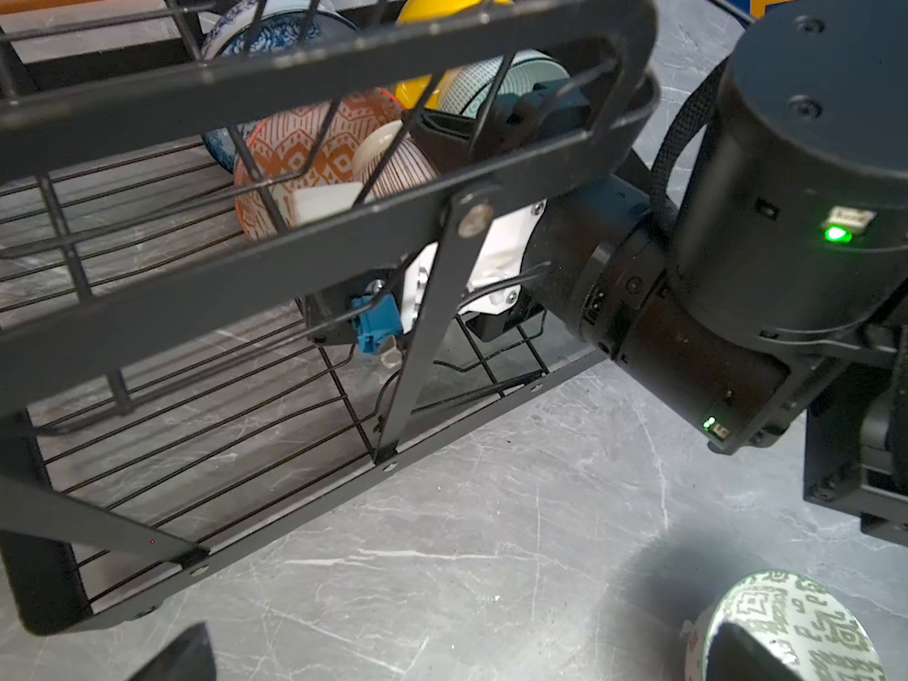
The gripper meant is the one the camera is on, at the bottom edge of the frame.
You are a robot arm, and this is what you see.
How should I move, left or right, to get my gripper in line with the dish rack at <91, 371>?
Going by the photo, left.
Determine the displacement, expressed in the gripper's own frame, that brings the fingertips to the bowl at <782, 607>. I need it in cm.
The gripper should go 20 cm to the right, 18 cm down and 15 cm forward.
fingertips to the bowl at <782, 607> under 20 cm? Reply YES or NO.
NO
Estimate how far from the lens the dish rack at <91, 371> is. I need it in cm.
About 8 cm from the camera.
